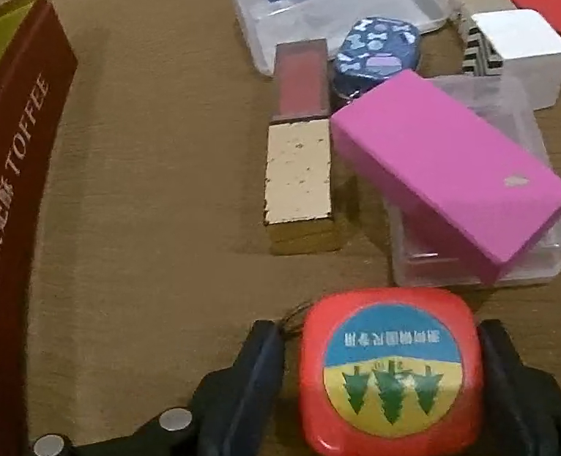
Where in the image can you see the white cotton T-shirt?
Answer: I can't spot any white cotton T-shirt.
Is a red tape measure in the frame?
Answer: Yes
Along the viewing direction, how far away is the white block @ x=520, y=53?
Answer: ~12.4 centimetres
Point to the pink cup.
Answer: I can't spot any pink cup.
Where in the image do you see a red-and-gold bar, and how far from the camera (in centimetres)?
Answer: x=300, y=144, 13.4 centimetres
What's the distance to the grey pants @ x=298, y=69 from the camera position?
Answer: No grey pants in view, so I can't say.
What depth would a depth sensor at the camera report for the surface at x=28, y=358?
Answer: ~13.8 centimetres
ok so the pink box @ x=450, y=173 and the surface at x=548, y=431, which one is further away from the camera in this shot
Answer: The pink box @ x=450, y=173
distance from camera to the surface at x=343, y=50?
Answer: ~15.0 centimetres
